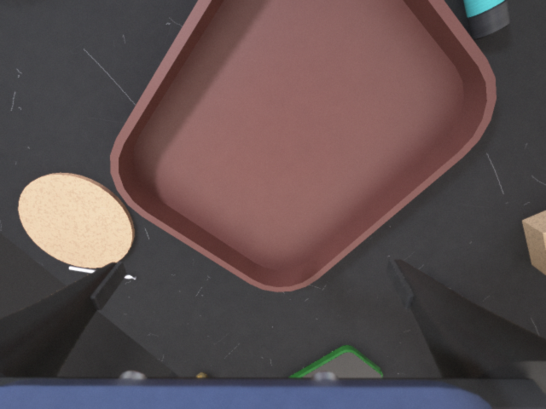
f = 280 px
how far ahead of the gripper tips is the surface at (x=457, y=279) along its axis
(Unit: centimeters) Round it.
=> About 12 centimeters
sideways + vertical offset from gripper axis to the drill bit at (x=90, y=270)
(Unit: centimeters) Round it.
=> Left by 16 centimeters, then down by 10 centimeters
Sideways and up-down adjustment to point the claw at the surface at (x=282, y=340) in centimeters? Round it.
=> Right by 1 centimeter, then down by 20 centimeters
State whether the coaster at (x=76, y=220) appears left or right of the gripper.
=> Left
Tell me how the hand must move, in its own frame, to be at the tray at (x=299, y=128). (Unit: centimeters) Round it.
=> Right by 2 centimeters, then up by 2 centimeters, then forward by 12 centimeters
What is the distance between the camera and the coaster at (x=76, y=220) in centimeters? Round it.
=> About 22 centimeters
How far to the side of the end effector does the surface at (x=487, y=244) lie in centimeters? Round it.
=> Right by 19 centimeters
